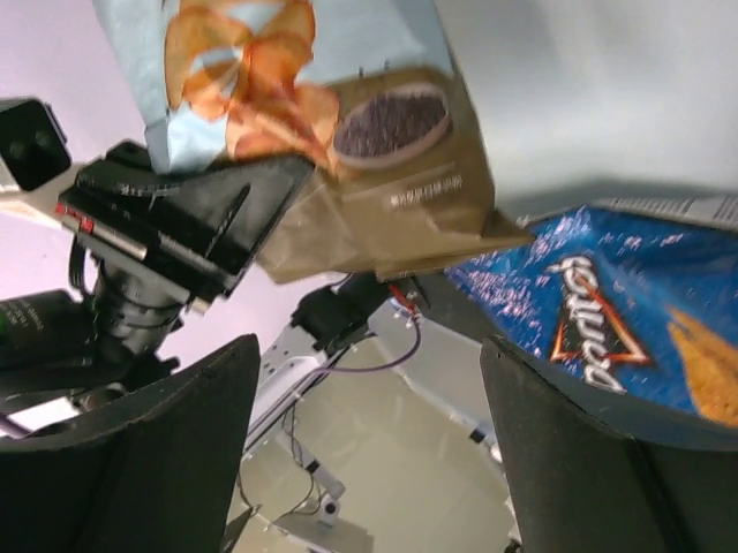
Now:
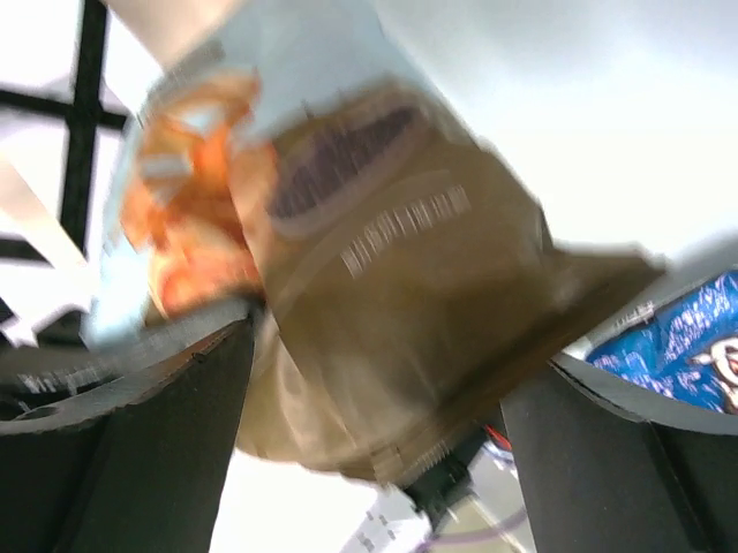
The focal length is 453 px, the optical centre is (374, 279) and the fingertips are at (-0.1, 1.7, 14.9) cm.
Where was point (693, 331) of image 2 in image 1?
[551, 246]
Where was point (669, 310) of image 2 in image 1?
[538, 226]
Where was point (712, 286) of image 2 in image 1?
[572, 215]
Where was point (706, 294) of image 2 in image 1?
[566, 220]
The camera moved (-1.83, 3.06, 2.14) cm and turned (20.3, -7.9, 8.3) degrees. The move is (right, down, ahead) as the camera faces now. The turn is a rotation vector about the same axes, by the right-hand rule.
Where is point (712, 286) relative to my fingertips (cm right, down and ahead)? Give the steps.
Same point in image 1: (572, 215)
Lens distortion: small
Corrected for the turn = (572, 215) rotated by (-20.3, 7.9, -8.3) degrees = (652, 343)
Parallax in x = 652 − 712 = -60 px
Pixels from centre = 652 − 374 = 278 px
Depth = (focal length × move right − pixels from centre × move ahead) ÷ parallax = (453 × (-1.83) − 278 × 2.14) ÷ (-60) = (-828.99 − 594.92) ÷ (-60) = -1423.91 ÷ (-60) = 23.7 cm
Right of the camera ≈ 18.0 cm
Down from the camera ≈ 0.3 cm
From the fingertips = (right, down, depth) − fingertips = (18.0, 0.3, 23.7) − (-0.1, 1.7, 14.9) = (18.1, -1.4, 8.8) cm
Would closing now pinch that exact spot? no
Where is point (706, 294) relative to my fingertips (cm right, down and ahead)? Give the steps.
Same point in image 1: (566, 220)
Lens distortion: small
Corrected for the turn = (566, 220) rotated by (-20.3, 7.9, -8.3) degrees = (647, 349)
Parallax in x = 647 − 706 = -59 px
Pixels from centre = 647 − 374 = 273 px
Depth = (focal length × move right − pixels from centre × move ahead) ÷ parallax = (453 × (-1.83) − 273 × 2.14) ÷ (-59) = (-828.99 − 584.22) ÷ (-59) = -1413.21 ÷ (-59) = 24.0 cm
Right of the camera ≈ 17.9 cm
Down from the camera ≈ 0.8 cm
From the fingertips = (right, down, depth) − fingertips = (17.9, 0.8, 24.0) − (-0.1, 1.7, 14.9) = (18.0, -0.9, 9.1) cm
Would closing now pinch that exact spot? no
